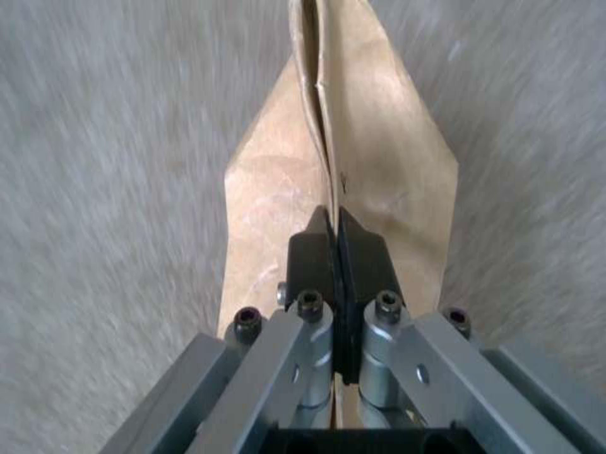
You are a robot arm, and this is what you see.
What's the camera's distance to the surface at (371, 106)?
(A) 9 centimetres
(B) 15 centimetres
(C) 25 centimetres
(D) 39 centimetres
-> B
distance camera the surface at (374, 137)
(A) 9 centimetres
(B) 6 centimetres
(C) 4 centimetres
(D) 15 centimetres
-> D
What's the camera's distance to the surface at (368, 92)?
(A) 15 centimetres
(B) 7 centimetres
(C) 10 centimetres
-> A
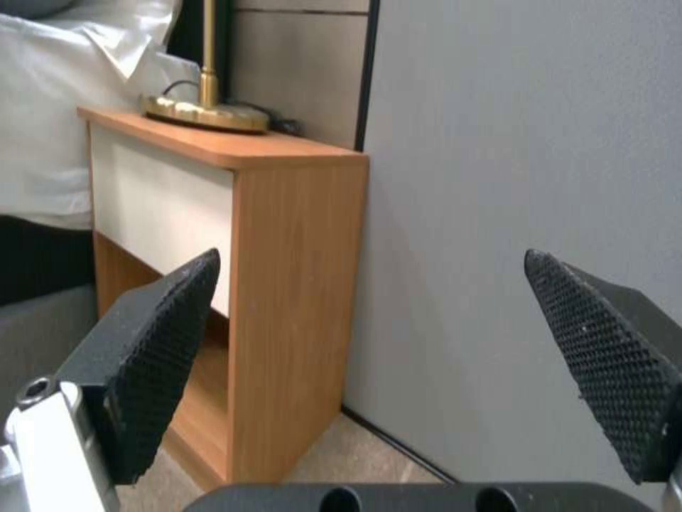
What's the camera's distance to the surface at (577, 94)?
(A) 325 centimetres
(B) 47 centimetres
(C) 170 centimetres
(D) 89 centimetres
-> B
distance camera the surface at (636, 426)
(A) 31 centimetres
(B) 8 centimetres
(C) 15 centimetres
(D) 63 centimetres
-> B
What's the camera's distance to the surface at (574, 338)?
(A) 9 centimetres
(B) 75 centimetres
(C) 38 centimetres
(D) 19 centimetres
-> A
